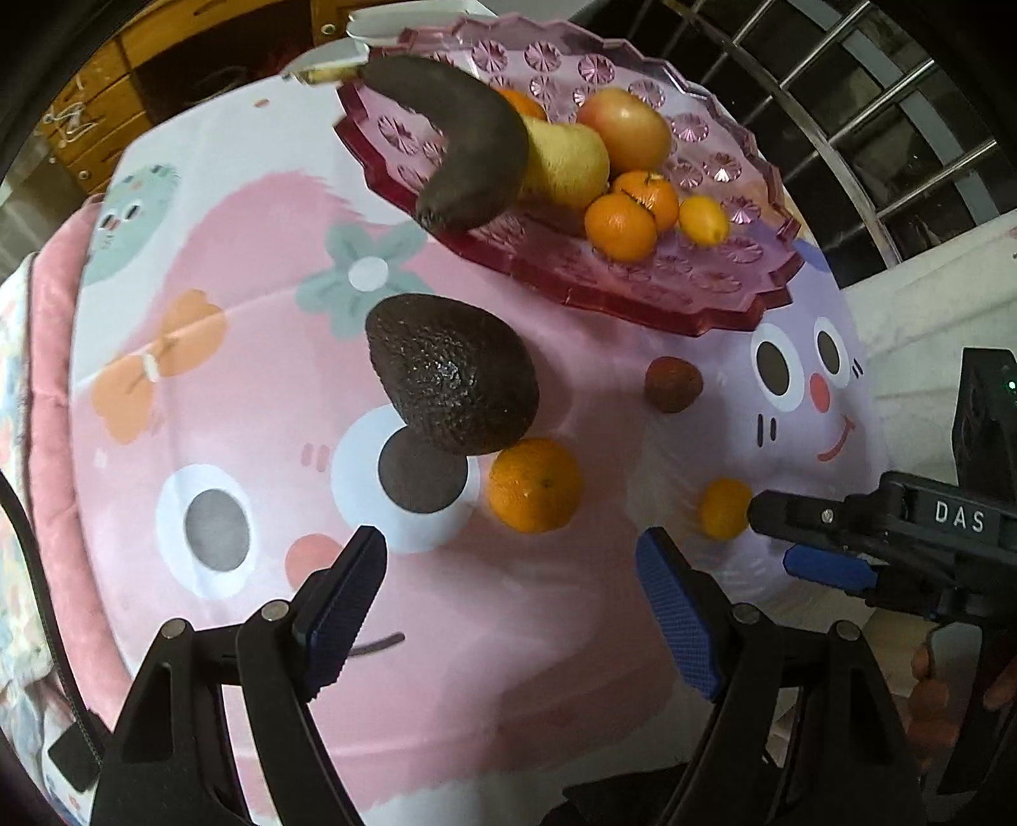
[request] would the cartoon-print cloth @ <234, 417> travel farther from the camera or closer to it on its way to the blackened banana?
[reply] Closer
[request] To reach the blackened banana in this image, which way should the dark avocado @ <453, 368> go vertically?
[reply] Up
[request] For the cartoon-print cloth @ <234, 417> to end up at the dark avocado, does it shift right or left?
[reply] Right
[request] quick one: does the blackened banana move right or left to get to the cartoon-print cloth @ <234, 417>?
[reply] Left
